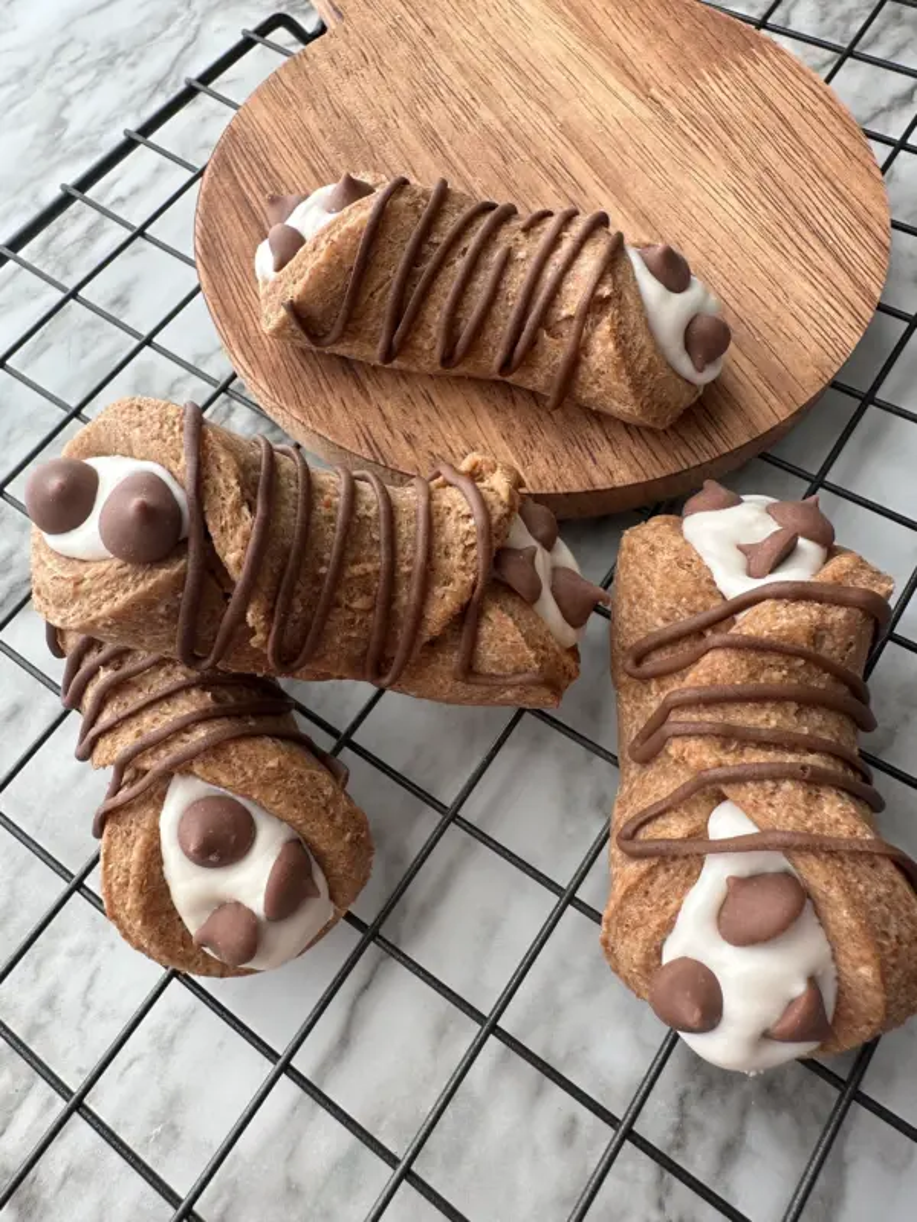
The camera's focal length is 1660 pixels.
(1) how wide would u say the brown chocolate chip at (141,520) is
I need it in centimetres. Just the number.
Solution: 1.1
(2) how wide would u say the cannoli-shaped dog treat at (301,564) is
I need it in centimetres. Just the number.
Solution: 2.7
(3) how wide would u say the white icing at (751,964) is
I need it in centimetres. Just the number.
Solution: 1.9
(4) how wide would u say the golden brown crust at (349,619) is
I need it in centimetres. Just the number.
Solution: 2.6
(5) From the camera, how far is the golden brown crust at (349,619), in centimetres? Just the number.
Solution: 21.7
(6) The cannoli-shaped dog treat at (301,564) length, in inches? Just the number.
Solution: 2.9
